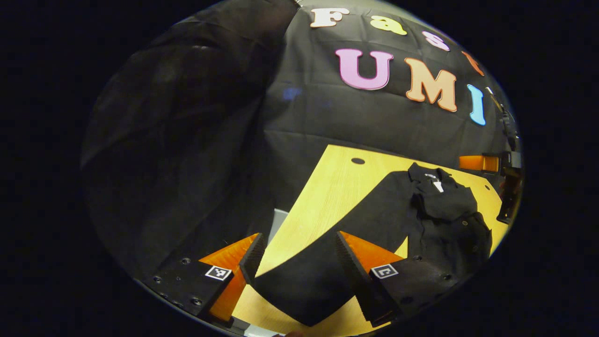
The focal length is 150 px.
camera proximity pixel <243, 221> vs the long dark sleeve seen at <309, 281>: long dark sleeve seen at <309, 281>
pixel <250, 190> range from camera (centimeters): 71.6
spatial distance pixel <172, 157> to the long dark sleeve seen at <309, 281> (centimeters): 41.9
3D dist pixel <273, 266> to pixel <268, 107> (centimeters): 85.5
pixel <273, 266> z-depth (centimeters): 17.3
